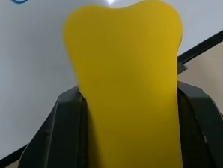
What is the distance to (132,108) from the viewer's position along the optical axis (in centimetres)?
8.3

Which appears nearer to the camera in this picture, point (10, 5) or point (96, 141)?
point (96, 141)

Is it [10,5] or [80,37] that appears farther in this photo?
[10,5]

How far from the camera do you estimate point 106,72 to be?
0.279 ft

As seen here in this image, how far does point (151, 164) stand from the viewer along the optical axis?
0.268 feet

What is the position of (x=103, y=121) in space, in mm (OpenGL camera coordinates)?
(-2, -10, -83)

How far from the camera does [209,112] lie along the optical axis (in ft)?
0.248

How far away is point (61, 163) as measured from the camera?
0.206 ft

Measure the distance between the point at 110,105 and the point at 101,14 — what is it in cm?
2.9

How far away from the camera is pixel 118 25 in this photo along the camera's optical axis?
8.9 cm

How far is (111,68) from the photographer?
0.280ft

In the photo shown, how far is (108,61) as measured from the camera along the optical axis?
86 mm

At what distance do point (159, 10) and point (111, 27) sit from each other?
17 mm

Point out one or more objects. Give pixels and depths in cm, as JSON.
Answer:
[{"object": "eraser", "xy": [128, 113], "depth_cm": 8.3}]

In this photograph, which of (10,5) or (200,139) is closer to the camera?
(200,139)

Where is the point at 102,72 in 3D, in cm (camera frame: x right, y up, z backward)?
(-0.3, 0.3, -8.5)

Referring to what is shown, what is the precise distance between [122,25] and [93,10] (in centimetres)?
1.1

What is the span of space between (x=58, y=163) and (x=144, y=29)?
4.7cm
